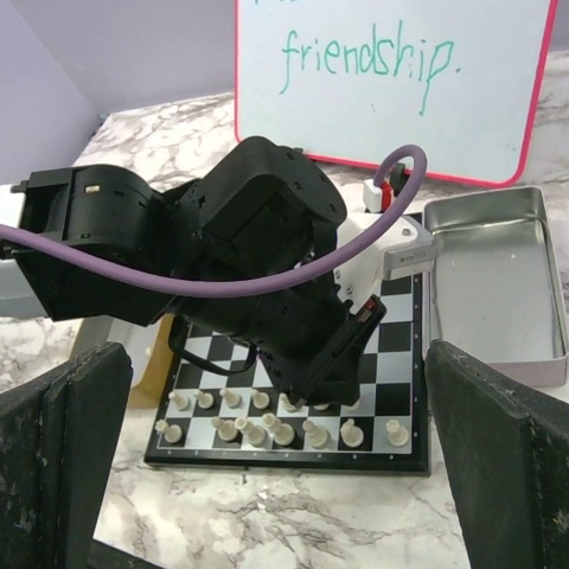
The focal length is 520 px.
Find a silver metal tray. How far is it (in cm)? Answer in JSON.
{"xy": [494, 308], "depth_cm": 48.6}
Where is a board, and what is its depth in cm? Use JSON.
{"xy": [369, 76], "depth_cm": 59.9}
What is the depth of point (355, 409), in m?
0.464
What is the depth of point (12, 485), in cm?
8.8
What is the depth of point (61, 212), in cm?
26.2
